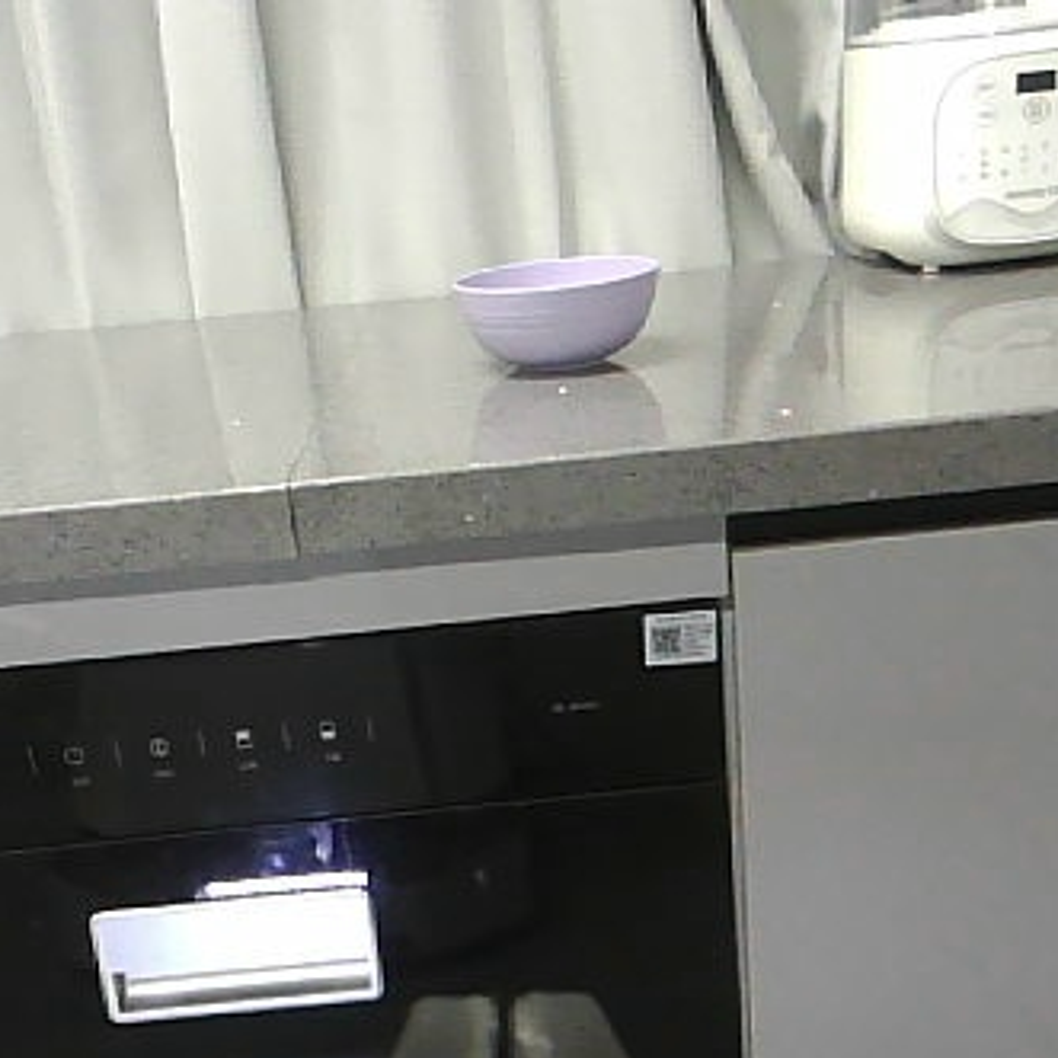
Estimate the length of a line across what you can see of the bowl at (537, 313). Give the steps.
True span ≈ 11.3 cm
Opposite edges: (465, 313), (647, 313)
Span in pixels = 647 - 465 = 182 px
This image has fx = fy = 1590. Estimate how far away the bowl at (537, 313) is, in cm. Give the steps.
Distance from the camera = focal length * true span / span in pixels = 1590 * 11.3 / 182 = 98.7 cm
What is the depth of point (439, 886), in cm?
92.5
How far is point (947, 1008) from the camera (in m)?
0.959
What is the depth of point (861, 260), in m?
1.349
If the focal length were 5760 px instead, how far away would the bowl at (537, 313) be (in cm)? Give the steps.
Distance from the camera = focal length * true span / span in pixels = 5760 * 11.3 / 182 = 357.6 cm
